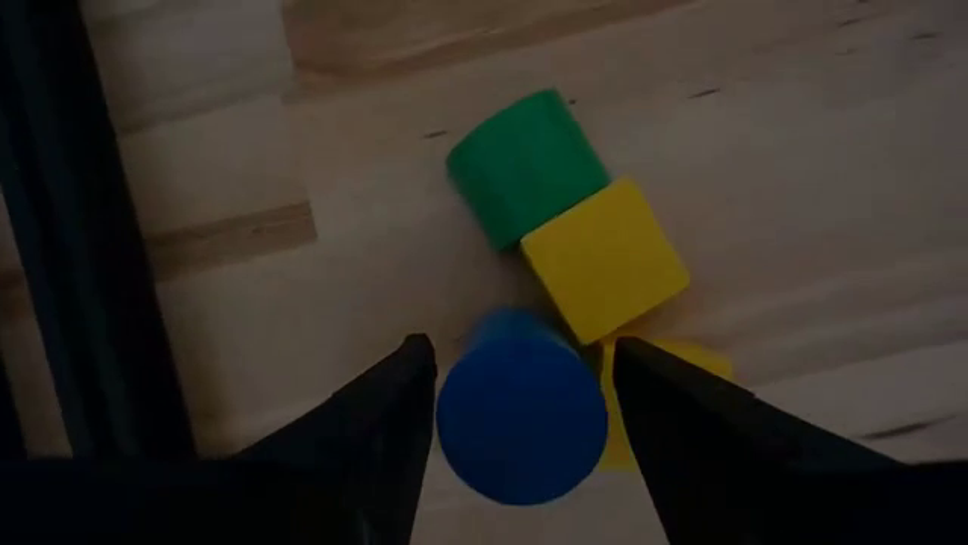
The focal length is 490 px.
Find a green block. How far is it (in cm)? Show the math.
Position in the image: (525, 167)
Endpoints: (468, 202), (582, 131)
Size in pixels = sqrt((582 - 468)^2 + (202 - 131)^2) = 134 px
Physical size: about 3.2 cm
Distance = focal length * physical size / size in pixels = 490 * 3.2 / 134 = 11.7 cm
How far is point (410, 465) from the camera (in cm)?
8.3
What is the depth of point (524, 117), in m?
0.113
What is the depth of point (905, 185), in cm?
12.9
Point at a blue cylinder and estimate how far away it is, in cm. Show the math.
Position in the image: (522, 415)
Endpoints: (453, 368), (597, 464)
Size in pixels = sqrt((597 - 453)^2 + (464 - 368)^2) = 173 px
Physical size: about 3.0 cm
Distance = focal length * physical size / size in pixels = 490 * 3.0 / 173 = 8.5 cm
